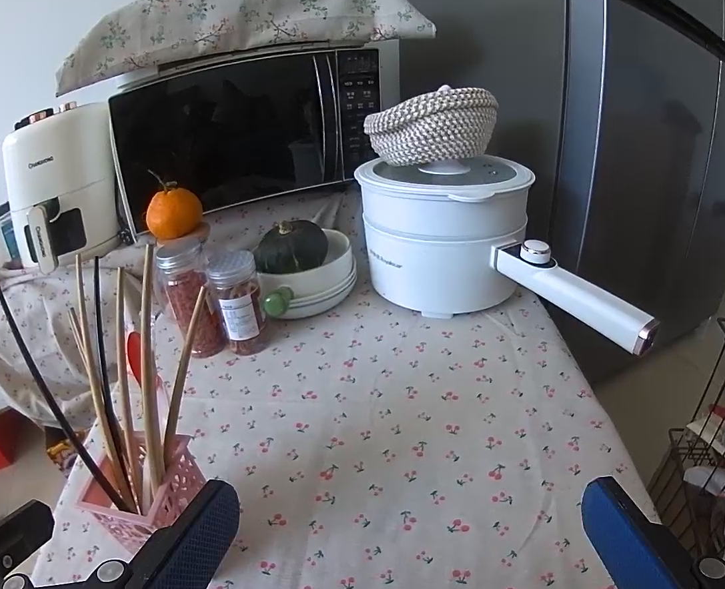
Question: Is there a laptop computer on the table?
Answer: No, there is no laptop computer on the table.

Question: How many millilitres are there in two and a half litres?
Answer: There are 2,500 millilitres in two and a half litres.

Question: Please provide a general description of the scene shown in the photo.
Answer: The photo shows a table covered with a cherry-patterned cloth, with a microwave and a white air fryer-like appliance towards the back. On the table are a white electric pot with a woven item on top, two jars, an orange fruit, a dark green squash in a white bowl, and a pink holder containing chopsticks. Dark blue gripper fingers are visible at the lower edge.

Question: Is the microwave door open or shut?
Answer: The microwave door is shut.

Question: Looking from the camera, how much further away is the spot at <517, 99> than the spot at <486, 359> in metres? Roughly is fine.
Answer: Subtracting the depth of the spot at <486, 359> from that of the spot at <517, 99> gives 0.14 m.

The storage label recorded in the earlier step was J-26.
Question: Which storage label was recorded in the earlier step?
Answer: J-26

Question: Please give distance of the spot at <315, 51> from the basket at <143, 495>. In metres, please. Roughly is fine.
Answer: The direct distance between the spot at <315, 51> and the basket at <143, 495> works out to 0.65 m.

